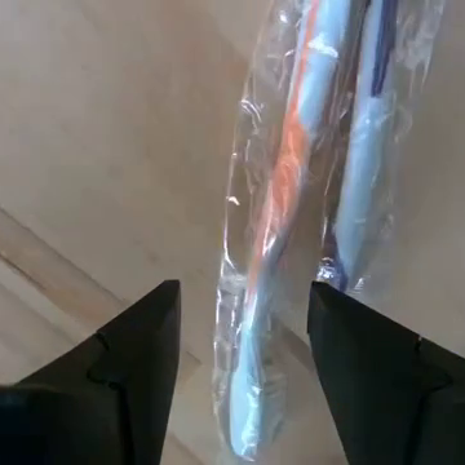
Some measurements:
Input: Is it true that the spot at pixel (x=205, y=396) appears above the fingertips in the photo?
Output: no
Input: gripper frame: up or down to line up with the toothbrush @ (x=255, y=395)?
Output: down
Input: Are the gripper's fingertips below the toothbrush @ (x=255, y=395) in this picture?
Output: no
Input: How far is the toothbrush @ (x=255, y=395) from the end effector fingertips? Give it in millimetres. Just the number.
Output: 41
